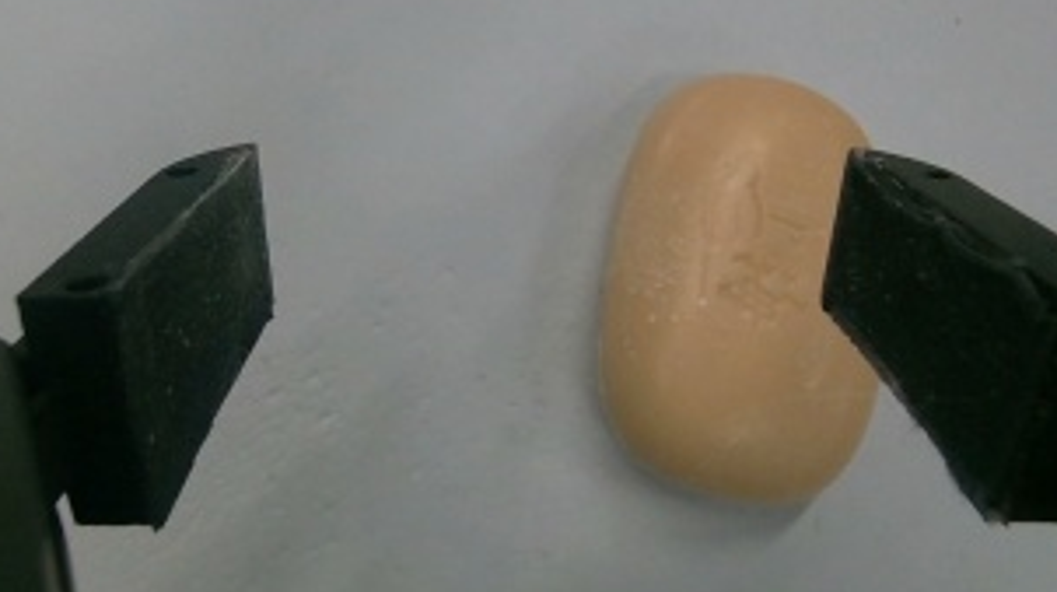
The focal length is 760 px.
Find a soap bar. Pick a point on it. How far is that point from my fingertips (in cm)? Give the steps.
Where the fingertips would meet: pixel (534, 177), depth ≈ 10.8 cm
Soap bar: pixel (733, 376), depth ≈ 14.5 cm
Forward = object depth - fingertip depth = 14.5 - 10.8 = 3.7 cm
Right of the fingertips ≈ 4.0 cm
Down from the fingertips ≈ 3.6 cm
Total distance = √(forward² + right² + down²) = √(3.7² + 4.0² + 3.6²) = 6.5 cm
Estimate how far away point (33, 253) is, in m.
0.171
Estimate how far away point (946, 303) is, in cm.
8.1
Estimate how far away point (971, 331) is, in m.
0.078
